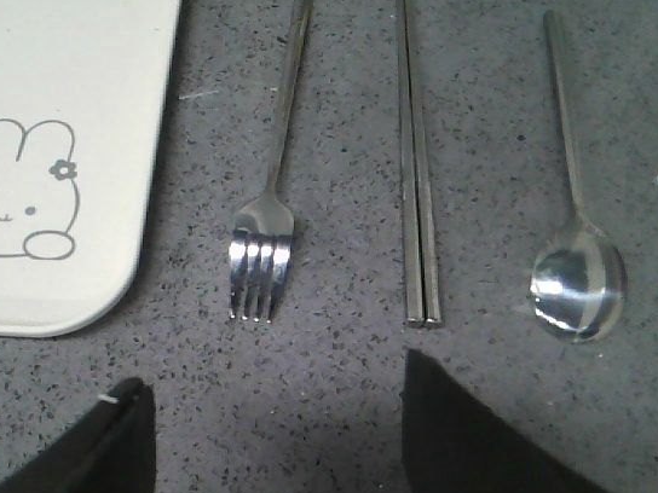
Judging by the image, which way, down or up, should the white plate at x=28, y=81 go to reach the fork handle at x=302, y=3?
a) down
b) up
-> b
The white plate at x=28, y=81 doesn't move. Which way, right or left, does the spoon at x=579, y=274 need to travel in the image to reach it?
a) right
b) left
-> b
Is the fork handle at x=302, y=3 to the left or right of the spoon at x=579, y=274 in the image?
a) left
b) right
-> a
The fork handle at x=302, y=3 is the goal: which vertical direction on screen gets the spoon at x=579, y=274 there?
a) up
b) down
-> a
